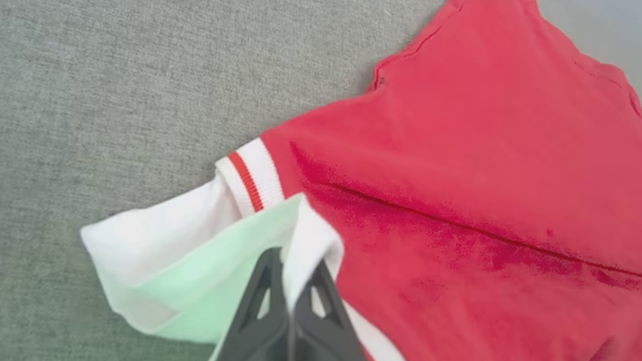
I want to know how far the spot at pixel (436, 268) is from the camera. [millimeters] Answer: It's about 183 millimeters away.
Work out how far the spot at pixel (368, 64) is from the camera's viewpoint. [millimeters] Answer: It's roughly 220 millimeters from the lens.
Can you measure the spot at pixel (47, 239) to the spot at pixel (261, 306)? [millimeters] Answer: Around 84 millimeters, point to point.
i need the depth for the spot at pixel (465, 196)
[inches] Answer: 7.9 inches from the camera.
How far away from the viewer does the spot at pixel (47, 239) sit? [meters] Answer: Depth: 0.127 meters.
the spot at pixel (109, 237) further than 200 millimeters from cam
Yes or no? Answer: No
